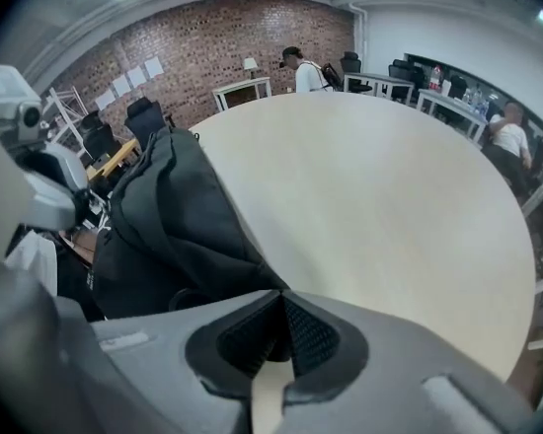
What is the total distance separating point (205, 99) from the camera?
2.079 meters

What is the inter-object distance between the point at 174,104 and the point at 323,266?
305.6cm

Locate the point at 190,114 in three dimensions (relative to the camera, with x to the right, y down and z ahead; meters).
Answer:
(-1.423, -1.736, 2.134)

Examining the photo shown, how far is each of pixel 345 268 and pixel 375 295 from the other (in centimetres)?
3.8

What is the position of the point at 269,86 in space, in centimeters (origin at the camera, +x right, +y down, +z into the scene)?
(-7.7, -205.7, 192.0)

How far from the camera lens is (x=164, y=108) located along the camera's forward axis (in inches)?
73.17

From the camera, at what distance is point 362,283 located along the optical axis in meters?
0.115

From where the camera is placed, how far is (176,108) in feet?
6.425

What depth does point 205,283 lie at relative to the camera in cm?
10.8

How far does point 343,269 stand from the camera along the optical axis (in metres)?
0.127

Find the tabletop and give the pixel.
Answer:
[380,209]

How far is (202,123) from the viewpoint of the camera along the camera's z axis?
51.1 centimetres

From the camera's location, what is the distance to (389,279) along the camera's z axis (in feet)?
0.361

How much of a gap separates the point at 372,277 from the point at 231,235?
136mm

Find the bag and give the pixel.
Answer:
(172, 228)

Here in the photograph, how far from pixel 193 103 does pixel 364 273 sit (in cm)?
307.9
